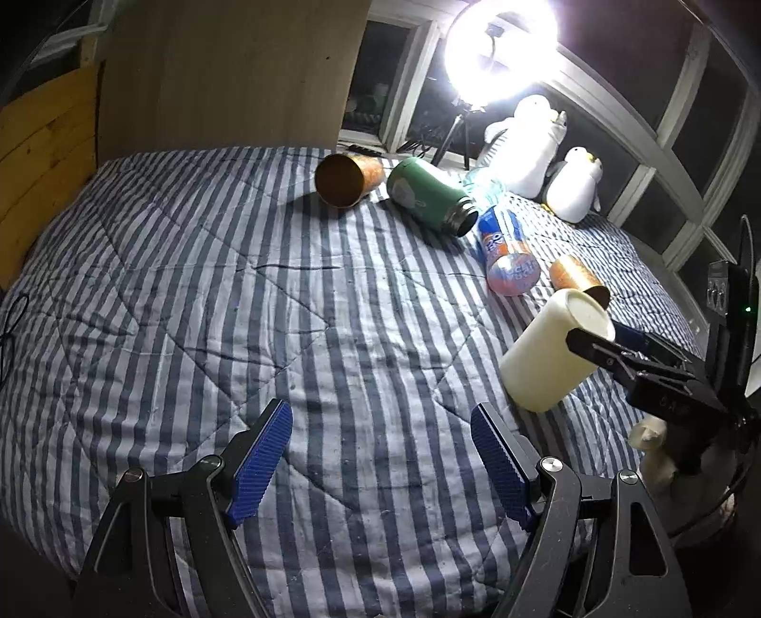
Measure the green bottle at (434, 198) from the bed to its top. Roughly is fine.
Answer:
6 centimetres
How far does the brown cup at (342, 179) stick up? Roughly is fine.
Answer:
6 centimetres
